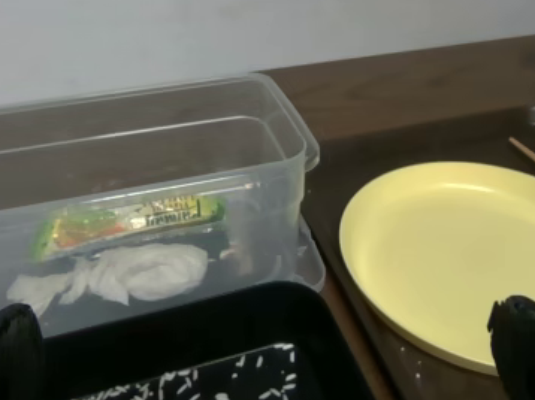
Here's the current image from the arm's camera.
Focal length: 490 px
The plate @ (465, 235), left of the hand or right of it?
right
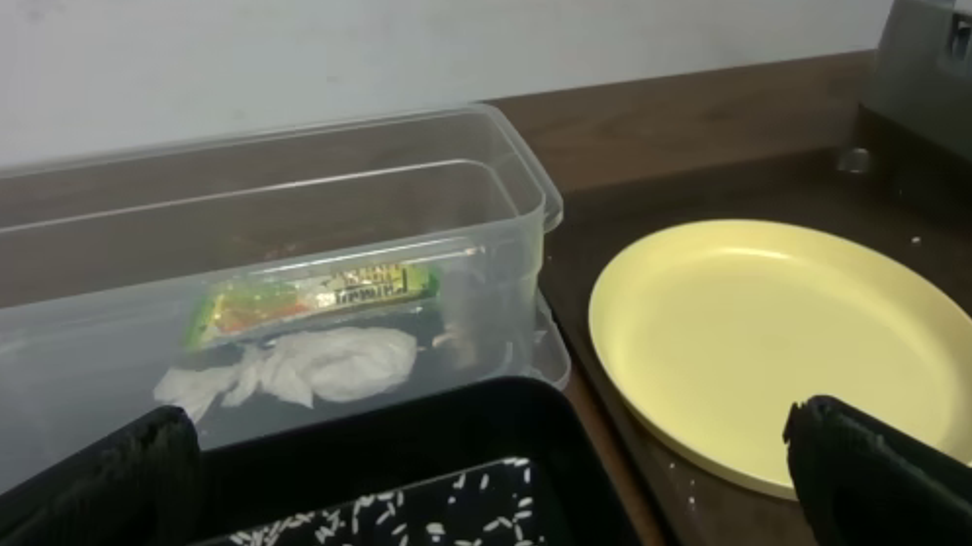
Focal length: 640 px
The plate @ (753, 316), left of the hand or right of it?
right
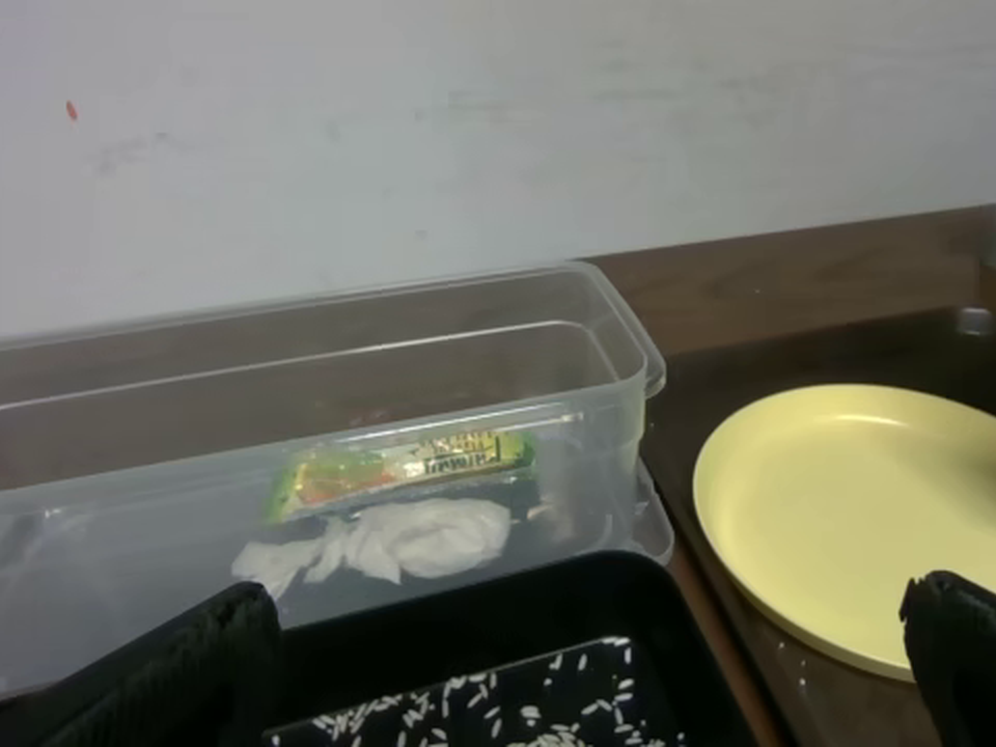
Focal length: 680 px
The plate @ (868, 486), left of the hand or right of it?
right
